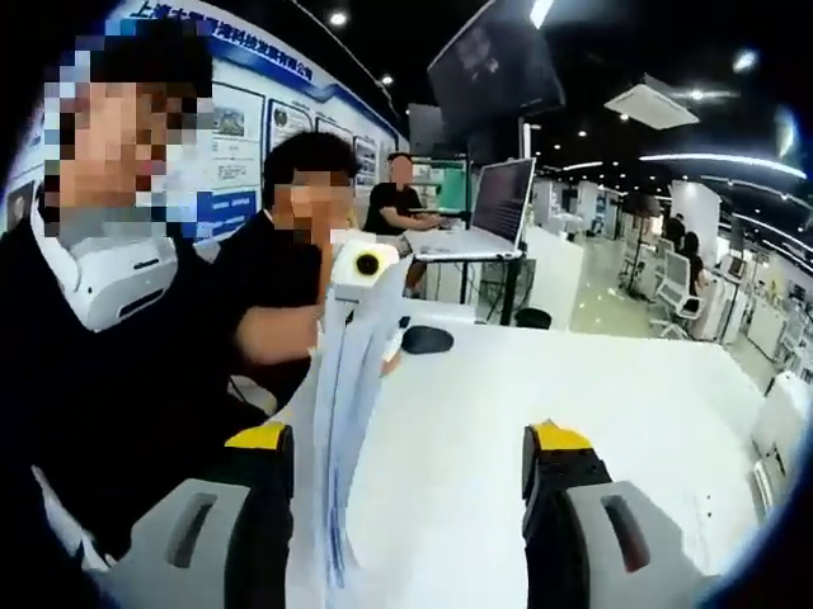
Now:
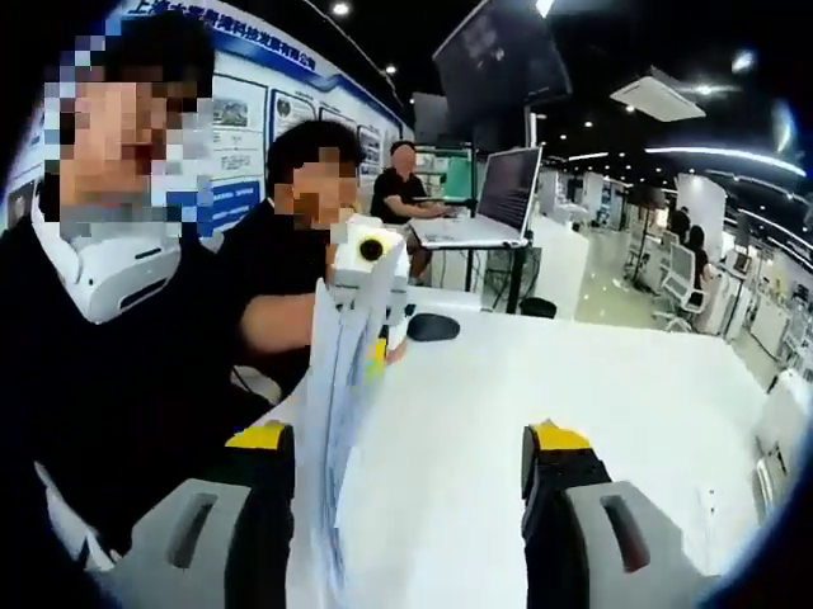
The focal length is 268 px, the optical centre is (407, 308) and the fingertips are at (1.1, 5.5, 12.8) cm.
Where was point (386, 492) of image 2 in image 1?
[385, 499]
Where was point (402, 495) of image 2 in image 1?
[400, 501]
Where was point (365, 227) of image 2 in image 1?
[361, 242]
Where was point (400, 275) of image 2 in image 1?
[394, 290]
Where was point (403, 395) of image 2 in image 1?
[400, 404]
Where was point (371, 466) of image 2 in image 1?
[371, 471]
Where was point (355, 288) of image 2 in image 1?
[352, 301]
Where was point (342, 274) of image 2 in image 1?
[339, 288]
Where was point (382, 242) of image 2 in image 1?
[378, 258]
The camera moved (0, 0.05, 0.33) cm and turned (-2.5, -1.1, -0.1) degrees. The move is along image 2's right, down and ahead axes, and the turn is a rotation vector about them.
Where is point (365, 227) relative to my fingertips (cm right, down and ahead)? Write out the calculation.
Same point in image 1: (361, 242)
Lens distortion: small
With the camera's turn undone = (361, 242) rotated by (2.5, 1.1, 0.1) degrees = (366, 230)
Shift in y = 230 - 227 = 3 px, too small to triangulate
Estimated depth ≈ 25.5 cm
Right of the camera ≈ -4.2 cm
Down from the camera ≈ -8.0 cm
From the fingertips = (right, down, depth) - fingertips = (-4.2, -8.0, 25.5) - (1.1, 5.5, 12.8) = (-5.3, -13.5, 12.7) cm
Between the fingers? no
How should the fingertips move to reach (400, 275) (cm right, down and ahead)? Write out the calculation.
Same point in image 1: (394, 290)
Lens distortion: small
With the camera's turn undone = (394, 290) rotated by (2.5, 1.1, 0.1) degrees = (399, 278)
Shift in y = 278 - 275 = 3 px, too small to triangulate
Estimated depth ≈ 26.3 cm
Right of the camera = (x - centre x) × depth / focal length = (400 - 407) × 26.3 / 268 = -0.7 cm
Down from the camera = (y - centre y) × depth / focal length = (275 - 308) × 26.3 / 268 = -3.2 cm
From the fingertips = (right, down, depth) - fingertips = (-0.7, -3.2, 26.3) - (1.1, 5.5, 12.8) = (-1.8, -8.7, 13.5) cm
Between the fingers? no
